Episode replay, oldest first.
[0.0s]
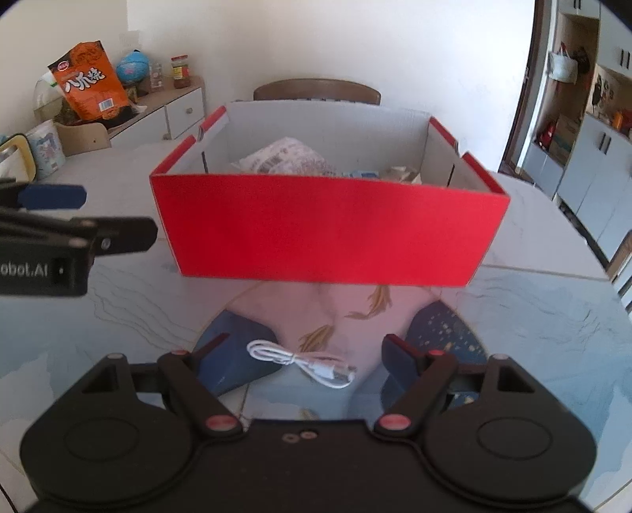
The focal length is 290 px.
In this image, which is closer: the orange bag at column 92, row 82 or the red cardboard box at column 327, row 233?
the red cardboard box
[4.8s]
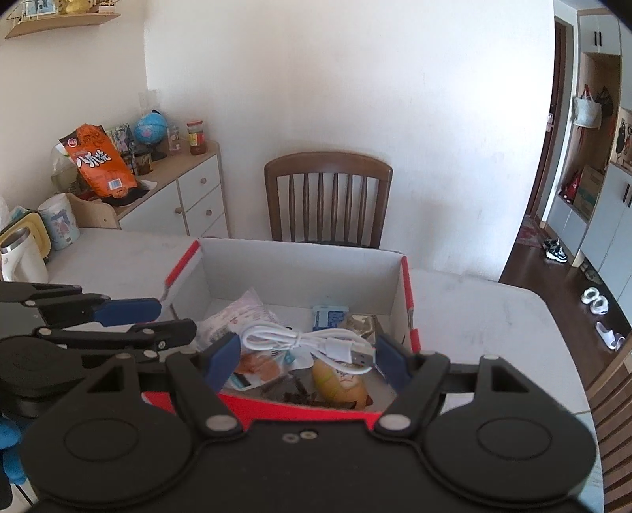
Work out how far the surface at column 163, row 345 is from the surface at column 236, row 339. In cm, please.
roughly 5.6 centimeters
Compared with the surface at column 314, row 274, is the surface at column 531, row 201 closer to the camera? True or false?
false
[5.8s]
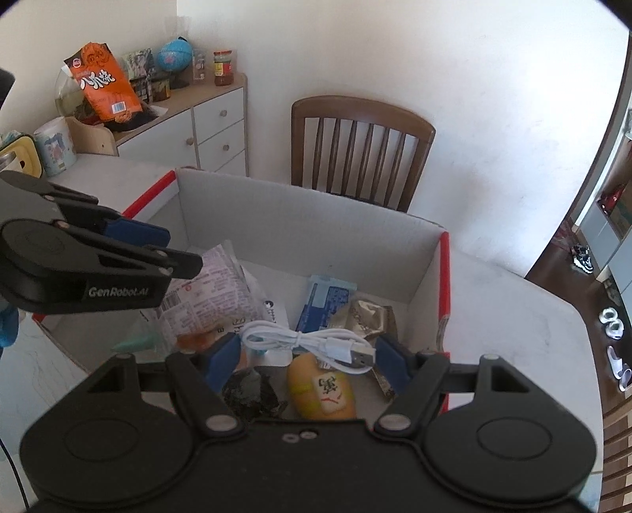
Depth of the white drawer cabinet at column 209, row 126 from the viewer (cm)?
roughly 83.9 centimeters
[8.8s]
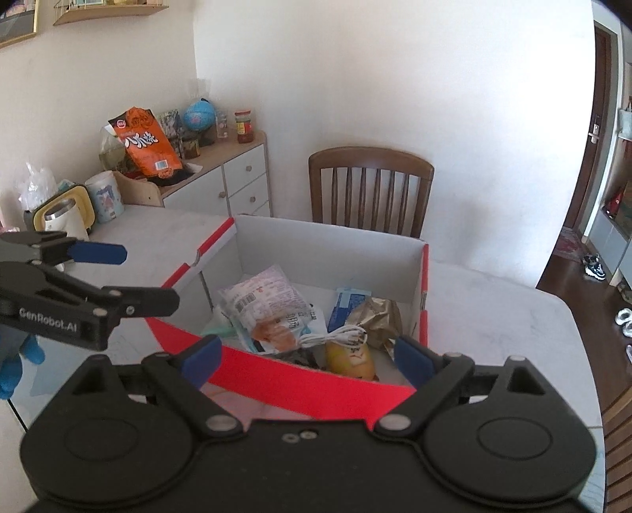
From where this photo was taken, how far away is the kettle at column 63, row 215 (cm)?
roughly 46.4 centimeters
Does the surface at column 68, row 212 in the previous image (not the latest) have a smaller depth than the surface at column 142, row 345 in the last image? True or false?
true
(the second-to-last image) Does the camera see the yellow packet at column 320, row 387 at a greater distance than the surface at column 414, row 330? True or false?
false
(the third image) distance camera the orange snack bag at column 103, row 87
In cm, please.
roughly 45.8 centimeters
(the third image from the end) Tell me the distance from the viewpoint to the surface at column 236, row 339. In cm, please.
roughly 12.2 centimeters
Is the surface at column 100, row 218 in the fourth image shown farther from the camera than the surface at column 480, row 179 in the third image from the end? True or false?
false
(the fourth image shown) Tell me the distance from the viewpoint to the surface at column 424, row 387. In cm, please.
roughly 7.0 centimeters
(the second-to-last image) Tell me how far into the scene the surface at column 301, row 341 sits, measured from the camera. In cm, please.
roughly 14.2 centimeters
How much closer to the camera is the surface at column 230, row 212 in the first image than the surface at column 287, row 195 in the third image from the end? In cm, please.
87.2 centimeters
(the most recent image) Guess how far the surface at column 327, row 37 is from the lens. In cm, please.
roughly 81.2 centimeters
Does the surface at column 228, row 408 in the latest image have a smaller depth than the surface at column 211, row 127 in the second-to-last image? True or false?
true
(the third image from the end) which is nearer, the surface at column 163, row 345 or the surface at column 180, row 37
the surface at column 163, row 345
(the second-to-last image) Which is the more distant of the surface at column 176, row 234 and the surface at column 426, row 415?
the surface at column 176, row 234
